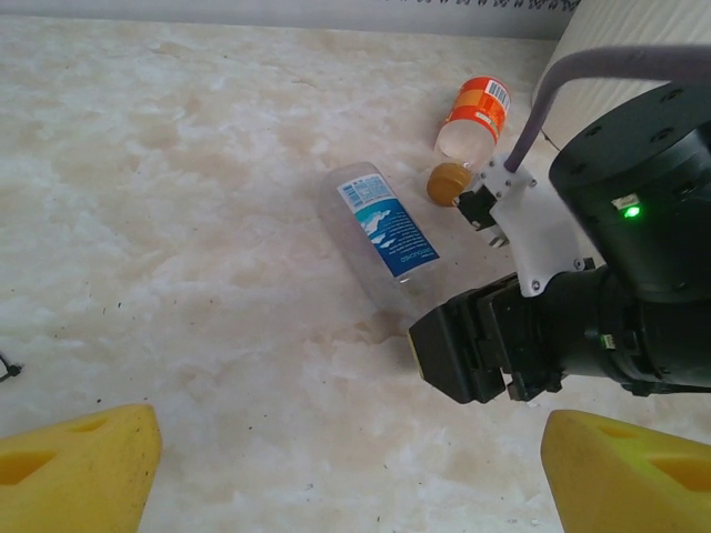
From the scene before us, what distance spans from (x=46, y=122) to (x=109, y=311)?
0.216m

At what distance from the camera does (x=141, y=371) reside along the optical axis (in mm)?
297

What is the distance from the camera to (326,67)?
20.52 inches

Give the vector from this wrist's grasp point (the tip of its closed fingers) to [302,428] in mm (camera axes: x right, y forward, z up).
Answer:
(-31, 201, -73)

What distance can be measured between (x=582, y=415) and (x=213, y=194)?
14.13 inches

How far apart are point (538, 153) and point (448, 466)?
0.371 meters

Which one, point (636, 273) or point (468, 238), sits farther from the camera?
point (468, 238)

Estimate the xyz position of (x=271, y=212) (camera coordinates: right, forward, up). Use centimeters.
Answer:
(-6.8, 38.9, 5.1)

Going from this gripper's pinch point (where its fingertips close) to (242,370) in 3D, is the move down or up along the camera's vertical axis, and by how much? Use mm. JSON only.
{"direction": "down", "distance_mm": 37}

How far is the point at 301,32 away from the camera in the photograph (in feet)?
1.812

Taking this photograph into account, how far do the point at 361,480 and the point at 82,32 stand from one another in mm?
537

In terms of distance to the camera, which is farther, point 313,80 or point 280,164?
point 313,80

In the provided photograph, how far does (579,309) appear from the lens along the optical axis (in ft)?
0.681

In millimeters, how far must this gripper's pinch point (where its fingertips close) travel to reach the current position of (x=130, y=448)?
44

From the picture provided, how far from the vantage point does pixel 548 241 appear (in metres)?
0.230

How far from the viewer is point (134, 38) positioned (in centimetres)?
48.9

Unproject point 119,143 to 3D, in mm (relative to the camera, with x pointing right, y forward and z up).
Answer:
(-212, 402, 117)

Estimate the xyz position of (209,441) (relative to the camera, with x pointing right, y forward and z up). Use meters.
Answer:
(-0.089, 0.280, -0.110)

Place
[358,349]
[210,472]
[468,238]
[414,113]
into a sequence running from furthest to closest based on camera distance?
[414,113]
[468,238]
[358,349]
[210,472]

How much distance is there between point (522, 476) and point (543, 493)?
0.056 feet

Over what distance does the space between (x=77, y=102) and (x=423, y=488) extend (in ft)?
1.505

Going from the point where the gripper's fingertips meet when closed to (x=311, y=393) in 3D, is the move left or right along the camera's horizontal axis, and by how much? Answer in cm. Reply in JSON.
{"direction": "left", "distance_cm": 2.7}

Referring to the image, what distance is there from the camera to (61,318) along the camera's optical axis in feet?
1.006

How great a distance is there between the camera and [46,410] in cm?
27.3

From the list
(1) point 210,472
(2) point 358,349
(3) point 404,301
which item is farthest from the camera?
(3) point 404,301

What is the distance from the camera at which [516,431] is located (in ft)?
1.048

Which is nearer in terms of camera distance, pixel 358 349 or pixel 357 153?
pixel 358 349
